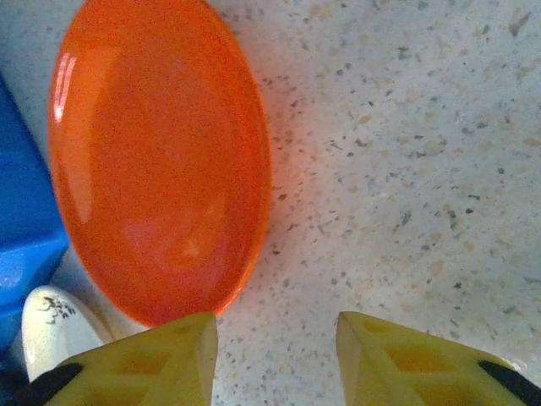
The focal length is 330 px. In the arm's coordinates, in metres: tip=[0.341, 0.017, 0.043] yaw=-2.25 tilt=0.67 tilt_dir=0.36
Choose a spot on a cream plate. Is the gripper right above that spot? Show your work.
Cream plate: pixel (51, 326)
Going straight down, the gripper lands at: (327, 290)
Offset right in the image ≈ -0.232 m
Offset up in the image ≈ -0.081 m
Image right, in the arm's axes = (cos(yaw), sin(yaw)) = (cos(-2.25), sin(-2.25)) = (-0.628, -0.778)
Image up, in the arm's axes = (-sin(yaw), cos(yaw)) = (0.778, -0.628)
Move = offset right · image right + offset up · image up = -0.232 · (-0.628, -0.778) + (-0.081) · (0.778, -0.628) = (0.083, 0.231) m
New position = tip + move = (0.341, 0.017) + (0.083, 0.231) = (0.424, 0.248) m
Length of the move = √(0.083² + 0.231²) = 0.245 m
Lined up (within 0.02 m)? 0.245 ≥ 0.02, so no
